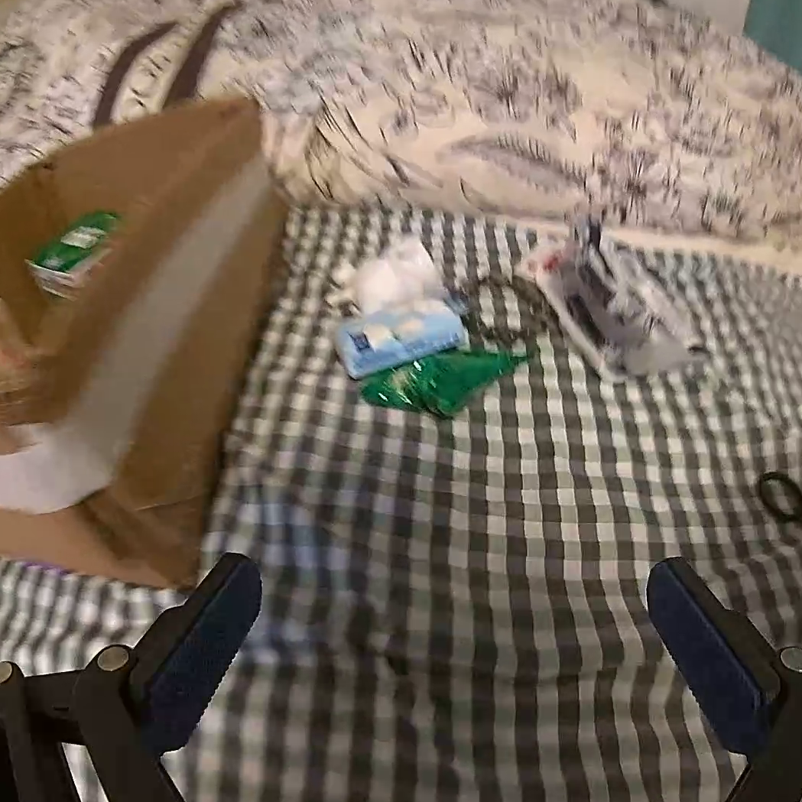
**To lose sight of the cardboard box at column 180, row 223 as quickly as possible by panning, which way should the camera go, left or right?**
Right

**In normalised coordinates running from -1 at the right edge to +1 at the left edge, is the cardboard box at column 180, row 223's horizontal coordinate positive or negative?**
Positive

